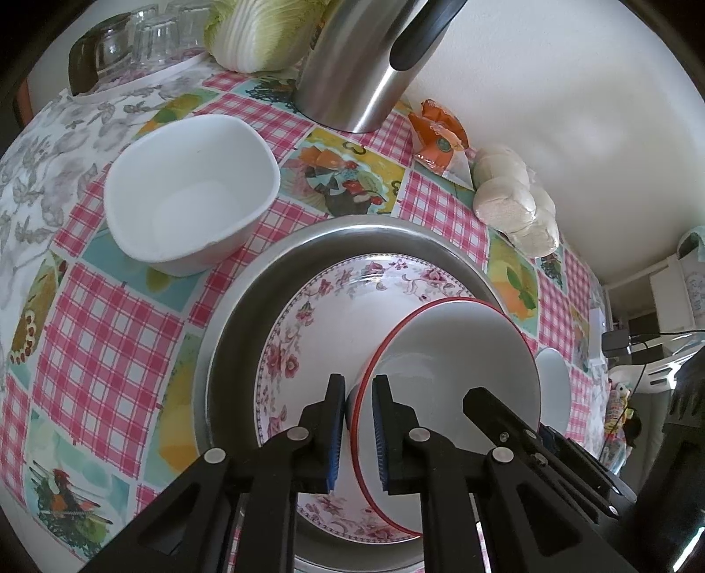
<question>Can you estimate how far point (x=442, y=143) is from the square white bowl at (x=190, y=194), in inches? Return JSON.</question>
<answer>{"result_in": 10.6}</answer>
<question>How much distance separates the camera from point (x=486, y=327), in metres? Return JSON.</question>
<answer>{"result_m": 0.133}</answer>
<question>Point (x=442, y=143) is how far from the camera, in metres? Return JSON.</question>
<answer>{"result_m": 0.261}</answer>
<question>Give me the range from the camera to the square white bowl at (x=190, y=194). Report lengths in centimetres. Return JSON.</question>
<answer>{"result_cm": 17.5}</answer>
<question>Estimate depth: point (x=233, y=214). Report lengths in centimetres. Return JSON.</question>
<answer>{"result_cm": 18.5}</answer>
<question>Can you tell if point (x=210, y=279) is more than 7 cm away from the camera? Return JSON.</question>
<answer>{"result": true}</answer>
